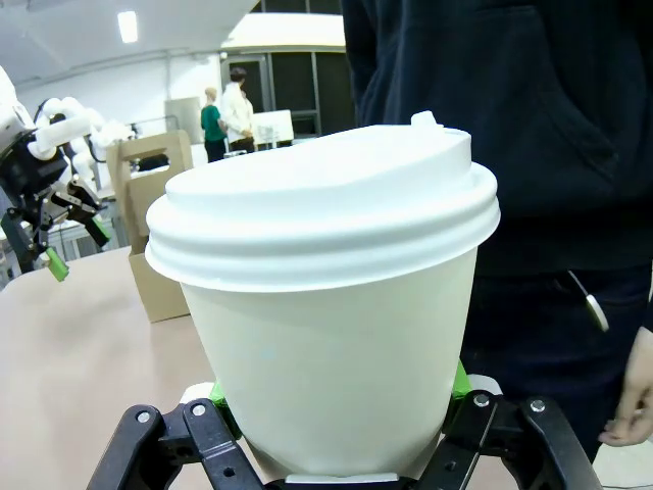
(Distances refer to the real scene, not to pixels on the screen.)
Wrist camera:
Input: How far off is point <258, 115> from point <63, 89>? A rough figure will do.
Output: 12 feet
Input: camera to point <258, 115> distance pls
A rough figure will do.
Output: 16 feet
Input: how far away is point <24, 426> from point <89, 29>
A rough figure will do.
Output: 15 feet
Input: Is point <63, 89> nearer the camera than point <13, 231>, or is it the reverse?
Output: Point <13, 231>
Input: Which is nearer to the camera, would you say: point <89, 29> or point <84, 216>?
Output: Point <84, 216>
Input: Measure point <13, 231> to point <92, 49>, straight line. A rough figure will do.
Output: 18 feet
